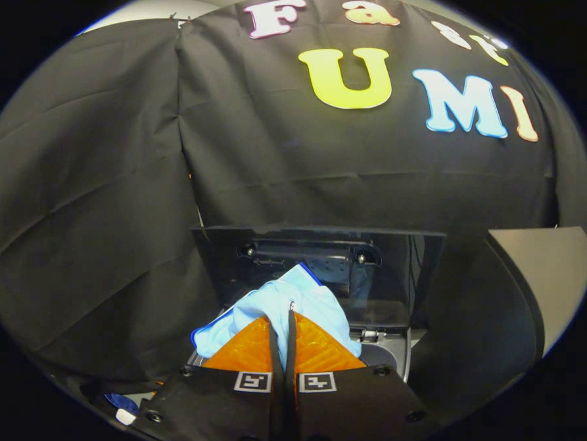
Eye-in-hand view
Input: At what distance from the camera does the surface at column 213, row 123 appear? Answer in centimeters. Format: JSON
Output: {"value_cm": 61.9}
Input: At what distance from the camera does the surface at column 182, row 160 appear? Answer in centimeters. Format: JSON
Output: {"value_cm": 63.4}
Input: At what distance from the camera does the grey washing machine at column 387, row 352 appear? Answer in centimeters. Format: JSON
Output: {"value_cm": 24.8}
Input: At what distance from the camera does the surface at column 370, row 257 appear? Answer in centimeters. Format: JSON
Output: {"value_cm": 24.6}
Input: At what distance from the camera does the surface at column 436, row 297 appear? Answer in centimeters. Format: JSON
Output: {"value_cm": 81.6}
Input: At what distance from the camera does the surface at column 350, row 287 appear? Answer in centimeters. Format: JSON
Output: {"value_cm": 27.6}
